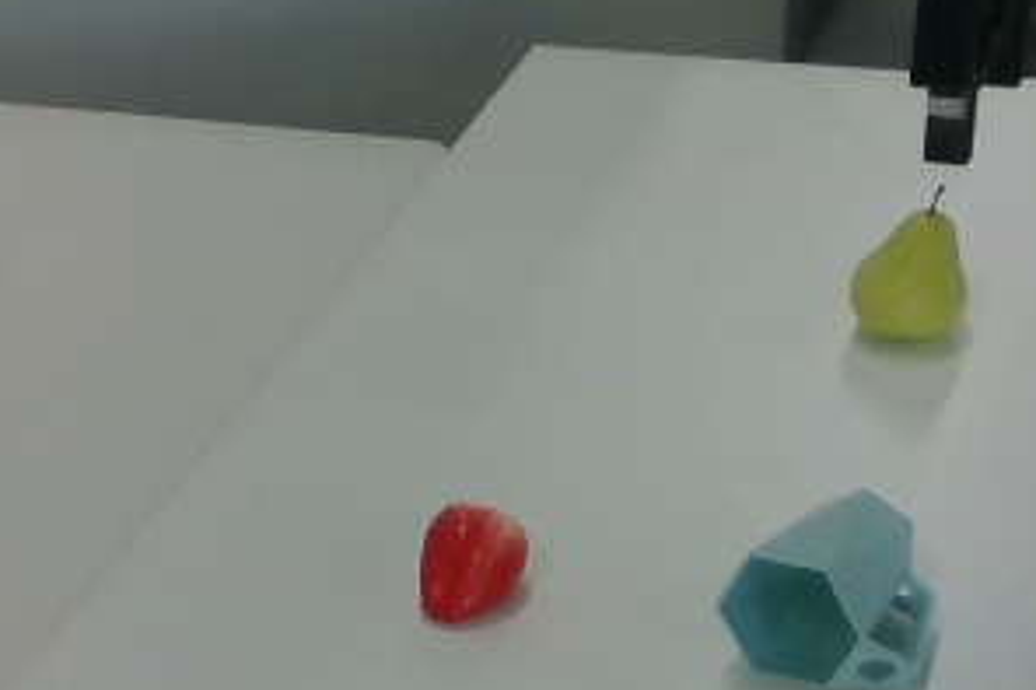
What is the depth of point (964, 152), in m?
0.985
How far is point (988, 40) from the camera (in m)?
0.958
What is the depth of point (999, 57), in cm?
104.9
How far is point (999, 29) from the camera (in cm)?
95.5
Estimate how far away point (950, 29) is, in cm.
93.3
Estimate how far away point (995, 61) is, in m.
1.050
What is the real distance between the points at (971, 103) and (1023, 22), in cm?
9.3
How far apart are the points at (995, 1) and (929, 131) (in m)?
0.062
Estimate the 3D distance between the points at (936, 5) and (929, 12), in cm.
0.4
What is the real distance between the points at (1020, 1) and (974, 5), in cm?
12.2
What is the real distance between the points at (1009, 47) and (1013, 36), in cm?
0.6
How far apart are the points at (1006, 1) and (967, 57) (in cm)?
4.2
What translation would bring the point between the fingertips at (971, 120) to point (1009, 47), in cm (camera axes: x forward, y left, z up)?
1.6, -2.3, 4.0
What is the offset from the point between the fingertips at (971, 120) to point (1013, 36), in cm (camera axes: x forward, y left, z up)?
1.2, -2.4, 4.4
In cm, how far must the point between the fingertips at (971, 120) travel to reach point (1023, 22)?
5.6
